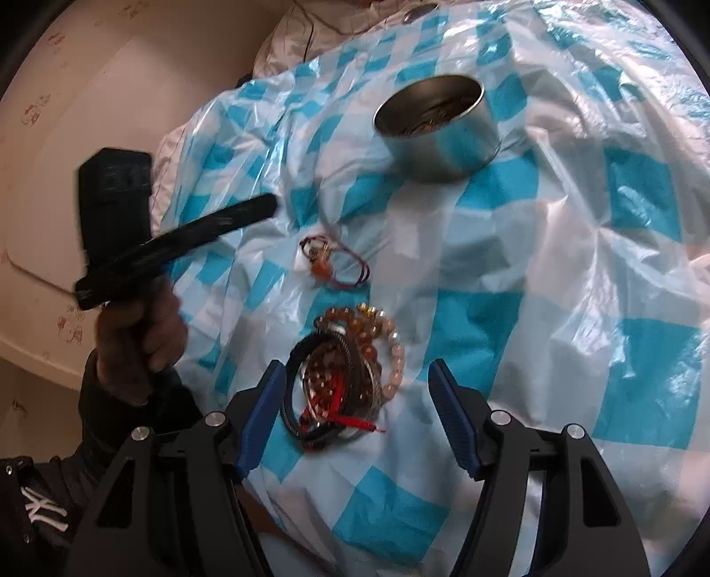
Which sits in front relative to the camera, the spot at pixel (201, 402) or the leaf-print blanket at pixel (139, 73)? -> I'd need a view that shows the leaf-print blanket, and this one doesn't.
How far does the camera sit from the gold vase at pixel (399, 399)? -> I can't see the gold vase here.
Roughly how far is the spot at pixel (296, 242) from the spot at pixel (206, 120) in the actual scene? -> ~35.2 centimeters
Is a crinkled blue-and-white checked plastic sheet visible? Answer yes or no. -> Yes
